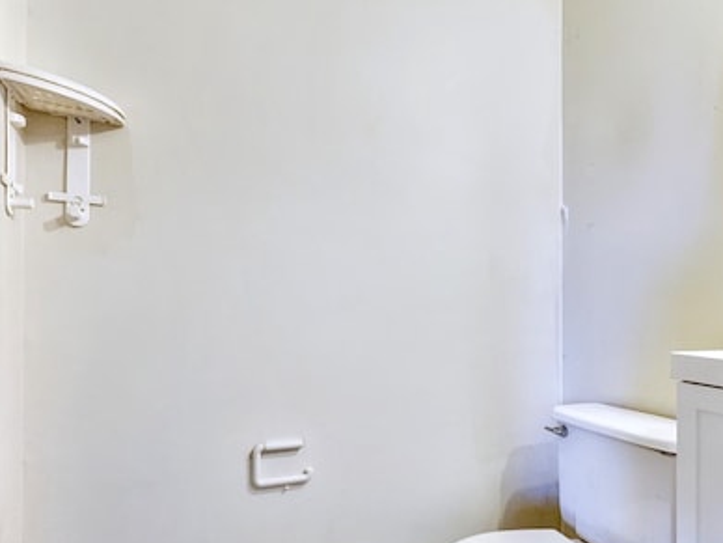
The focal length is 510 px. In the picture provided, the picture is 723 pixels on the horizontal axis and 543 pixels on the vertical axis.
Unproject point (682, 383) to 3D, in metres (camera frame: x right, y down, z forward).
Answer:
(0.65, 0.22, 0.91)

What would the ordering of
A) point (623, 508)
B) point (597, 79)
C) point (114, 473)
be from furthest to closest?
point (597, 79)
point (114, 473)
point (623, 508)

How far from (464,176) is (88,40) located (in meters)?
1.05

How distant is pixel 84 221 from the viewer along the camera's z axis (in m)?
1.39

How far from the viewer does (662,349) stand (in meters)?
1.32

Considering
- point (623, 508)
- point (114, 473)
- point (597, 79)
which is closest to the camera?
point (623, 508)

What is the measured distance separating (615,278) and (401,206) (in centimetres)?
72

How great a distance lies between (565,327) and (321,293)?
0.87 m

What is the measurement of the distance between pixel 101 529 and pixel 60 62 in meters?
1.13

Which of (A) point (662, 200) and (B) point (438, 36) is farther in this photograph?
(B) point (438, 36)

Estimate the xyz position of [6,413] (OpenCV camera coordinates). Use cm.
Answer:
(-73, 31, 118)

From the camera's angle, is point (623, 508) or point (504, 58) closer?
point (623, 508)

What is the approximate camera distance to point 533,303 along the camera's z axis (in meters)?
1.70

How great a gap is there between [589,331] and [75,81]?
5.20 feet

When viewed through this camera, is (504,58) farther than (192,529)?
Yes

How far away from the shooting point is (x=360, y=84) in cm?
161

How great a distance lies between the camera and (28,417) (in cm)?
132

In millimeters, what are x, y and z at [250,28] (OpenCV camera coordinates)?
(-281, -651, 1537)

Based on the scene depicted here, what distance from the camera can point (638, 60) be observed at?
58.3 inches

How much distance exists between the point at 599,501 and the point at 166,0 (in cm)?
172

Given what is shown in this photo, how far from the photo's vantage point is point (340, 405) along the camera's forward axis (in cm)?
150

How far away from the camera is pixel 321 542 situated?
4.78ft

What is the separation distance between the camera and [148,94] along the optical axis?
57.1 inches
